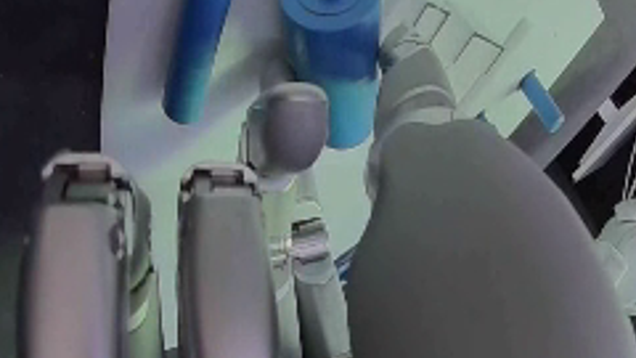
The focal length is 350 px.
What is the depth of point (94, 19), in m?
0.09
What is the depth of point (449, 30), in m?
0.16
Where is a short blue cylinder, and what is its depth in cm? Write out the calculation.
Position in the image: (329, 3)
Opposite edges: (287, 49), (377, 49)
Apparent size = 377 − 287 = 90 px
Actual size ≈ 3.1 cm
Distance from the camera = focal length × actual size / apparent size = 350 × 3.1 / 90 = 12.1 cm
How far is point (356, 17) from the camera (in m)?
0.11
